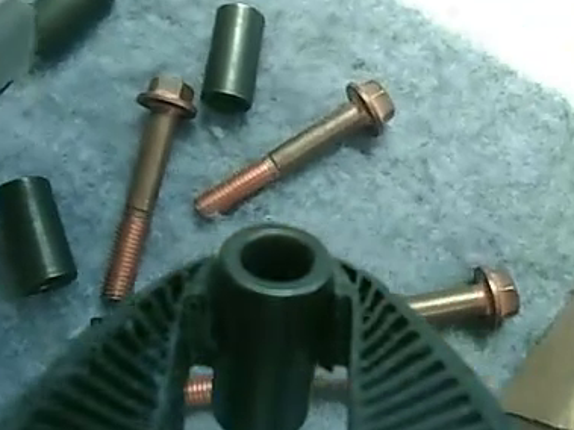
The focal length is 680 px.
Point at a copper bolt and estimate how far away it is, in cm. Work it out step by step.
Pixel: (368, 109)
Edge pixels: (224, 212), (386, 92)
Apparent size = √((386 - 224)² + (212 - 92)²) = 202 px
Real size ≈ 6.8 cm
Distance from the camera = focal length × real size / apparent size = 680 × 6.8 / 202 = 22.9 cm
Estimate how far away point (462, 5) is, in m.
0.260
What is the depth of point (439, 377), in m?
0.094
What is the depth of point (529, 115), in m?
0.248
